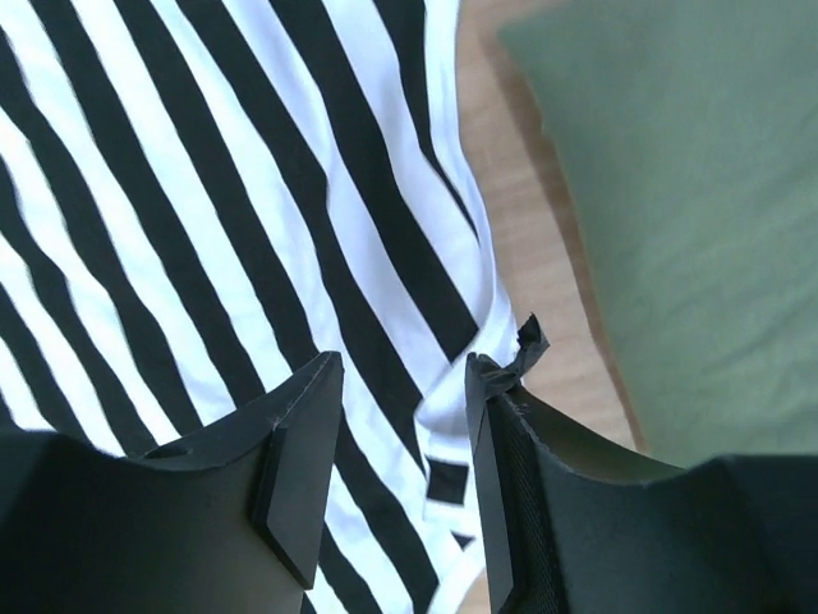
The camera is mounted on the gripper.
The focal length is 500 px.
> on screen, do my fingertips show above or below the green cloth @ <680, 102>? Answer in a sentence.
In the image, the fingertips are below the green cloth @ <680, 102>.
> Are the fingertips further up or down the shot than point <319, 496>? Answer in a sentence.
The fingertips are further up in the shot.
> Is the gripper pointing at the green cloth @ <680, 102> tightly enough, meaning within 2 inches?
No
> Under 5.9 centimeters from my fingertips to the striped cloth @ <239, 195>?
No
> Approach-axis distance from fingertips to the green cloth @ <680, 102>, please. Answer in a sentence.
Along the gripper's pointing direction, the green cloth @ <680, 102> lies ahead of the fingertips by 79 millimeters.
